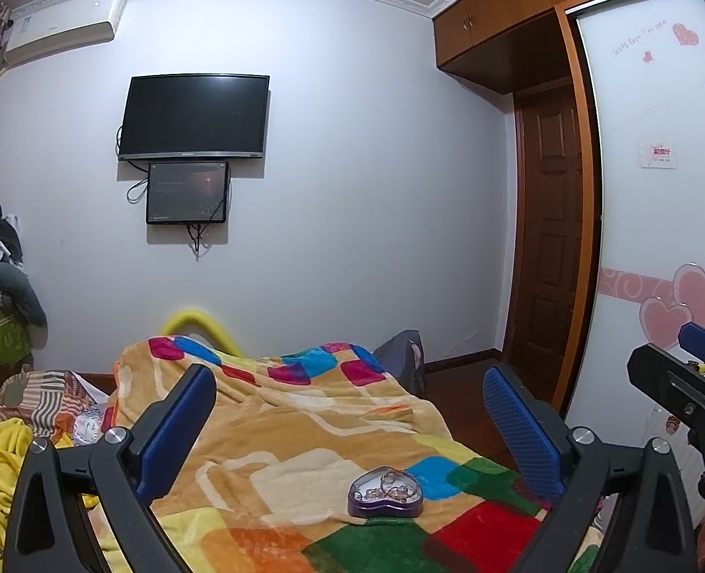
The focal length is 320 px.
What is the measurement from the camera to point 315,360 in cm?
97.5

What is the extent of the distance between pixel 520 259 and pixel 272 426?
2061 millimetres

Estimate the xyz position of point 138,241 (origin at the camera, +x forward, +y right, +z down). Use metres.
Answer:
(1.301, -1.037, -0.207)

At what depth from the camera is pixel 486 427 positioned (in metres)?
1.47

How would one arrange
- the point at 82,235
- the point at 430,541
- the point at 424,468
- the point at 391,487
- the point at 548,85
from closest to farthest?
1. the point at 430,541
2. the point at 391,487
3. the point at 424,468
4. the point at 82,235
5. the point at 548,85

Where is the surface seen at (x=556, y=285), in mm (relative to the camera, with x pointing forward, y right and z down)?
(1761, 1302, 7)

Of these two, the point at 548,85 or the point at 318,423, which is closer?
the point at 318,423

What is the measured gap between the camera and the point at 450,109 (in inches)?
71.01

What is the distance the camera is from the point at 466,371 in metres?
2.12

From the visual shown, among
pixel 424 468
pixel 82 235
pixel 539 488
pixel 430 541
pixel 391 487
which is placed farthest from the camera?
pixel 82 235

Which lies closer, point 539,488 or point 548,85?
point 539,488

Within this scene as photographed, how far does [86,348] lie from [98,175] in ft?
2.94

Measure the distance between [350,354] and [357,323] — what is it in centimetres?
81.7

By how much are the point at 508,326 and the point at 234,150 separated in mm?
2125

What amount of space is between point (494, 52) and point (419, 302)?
5.271 feet

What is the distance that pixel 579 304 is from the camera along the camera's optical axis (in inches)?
40.19

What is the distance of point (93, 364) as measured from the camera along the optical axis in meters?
1.28

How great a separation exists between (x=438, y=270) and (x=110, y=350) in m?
1.97

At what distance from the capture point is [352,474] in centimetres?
45.3

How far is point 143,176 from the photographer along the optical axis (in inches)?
49.31

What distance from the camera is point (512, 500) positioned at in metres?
0.35

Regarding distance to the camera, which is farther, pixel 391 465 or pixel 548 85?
pixel 548 85

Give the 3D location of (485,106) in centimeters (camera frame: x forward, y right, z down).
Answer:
(190.6, 95.9, -128.1)
